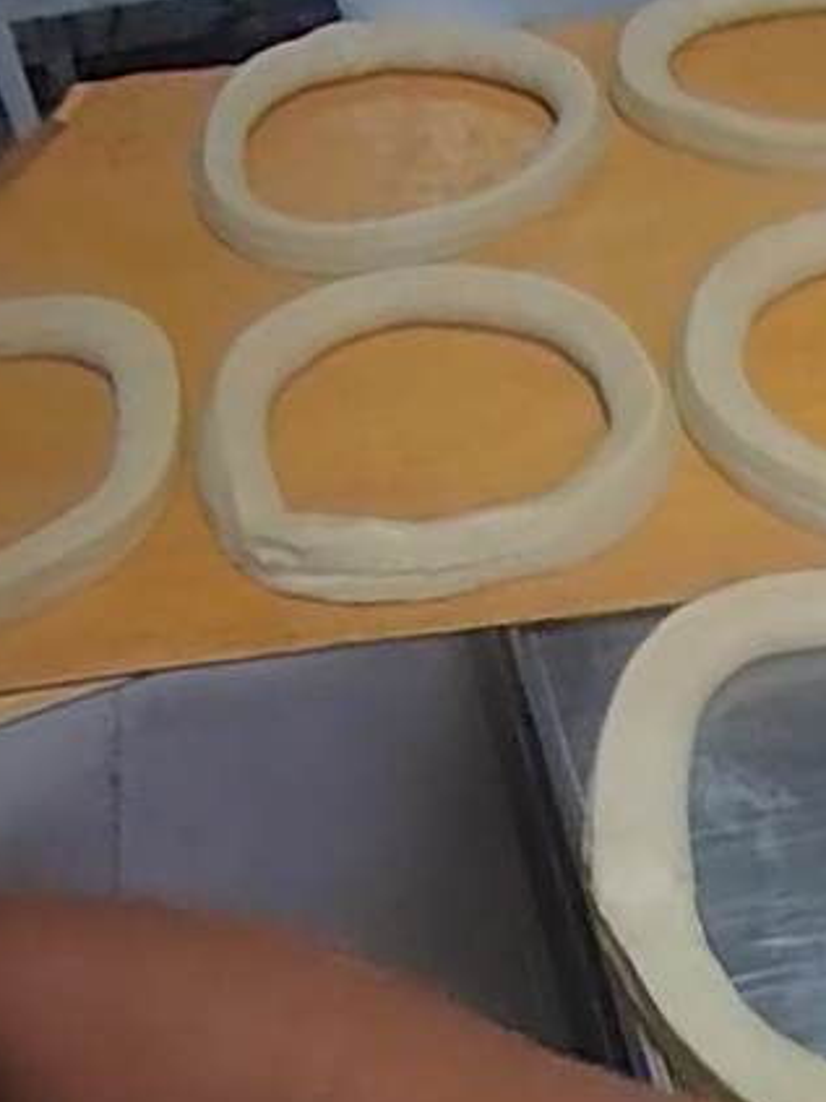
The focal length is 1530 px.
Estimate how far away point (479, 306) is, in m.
0.67
